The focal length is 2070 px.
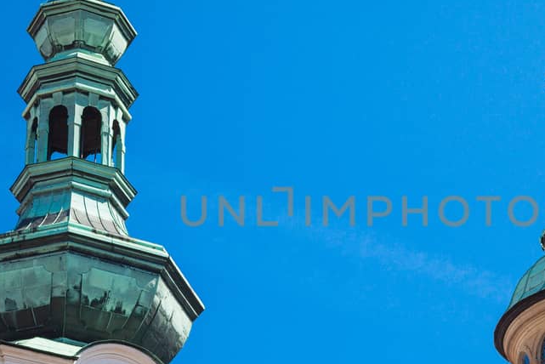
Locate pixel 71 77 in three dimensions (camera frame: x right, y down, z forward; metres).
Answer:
(-3.66, -1.90, 38.12)

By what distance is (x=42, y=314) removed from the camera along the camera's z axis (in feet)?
113

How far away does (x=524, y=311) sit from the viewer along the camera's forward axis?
33257 millimetres

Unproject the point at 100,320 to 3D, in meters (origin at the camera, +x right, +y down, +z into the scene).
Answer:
(-2.85, 2.30, 34.62)

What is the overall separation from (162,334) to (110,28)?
715 centimetres

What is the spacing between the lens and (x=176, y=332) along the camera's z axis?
3553 cm

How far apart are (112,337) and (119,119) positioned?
524 cm

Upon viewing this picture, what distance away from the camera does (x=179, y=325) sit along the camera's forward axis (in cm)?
3565

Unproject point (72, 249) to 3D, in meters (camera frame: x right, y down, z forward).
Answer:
(-3.32, 1.12, 34.66)

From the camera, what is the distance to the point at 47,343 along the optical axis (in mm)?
33781

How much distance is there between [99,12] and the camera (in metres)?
39.6

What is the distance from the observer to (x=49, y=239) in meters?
34.6

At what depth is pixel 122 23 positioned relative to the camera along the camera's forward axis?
3994 cm

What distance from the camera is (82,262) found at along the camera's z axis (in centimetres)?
3474
